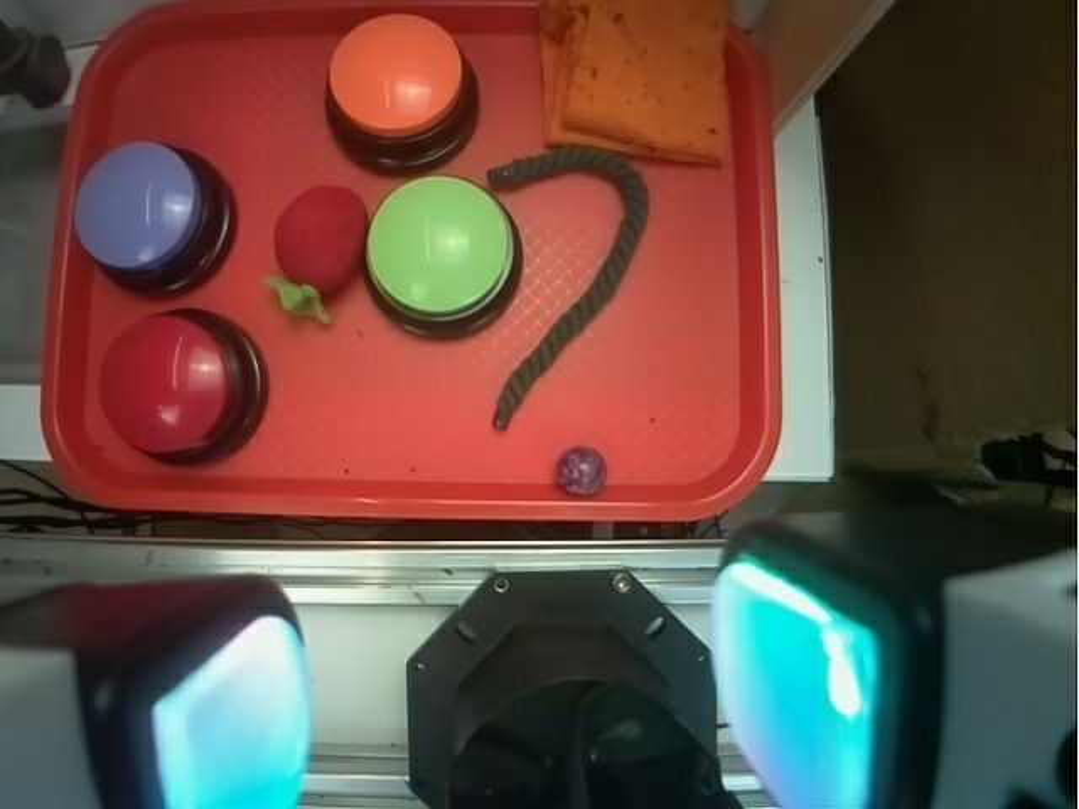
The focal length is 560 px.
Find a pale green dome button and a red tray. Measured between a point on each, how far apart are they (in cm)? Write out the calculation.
Pale green dome button: at (440, 248), depth ≈ 28.1 cm
Red tray: at (708, 388), depth ≈ 31.7 cm
Offset in the image plane ≈ 16.4 cm
Depth offset = 31.7 - 28.1 = 3.6 cm
Straight-line distance = √(offset in the image plane² + depth offset²) = √(16.4² + 3.6²) = 16.8 cm
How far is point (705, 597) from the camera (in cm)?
29.7
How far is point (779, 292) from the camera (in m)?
0.31
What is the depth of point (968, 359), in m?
0.29
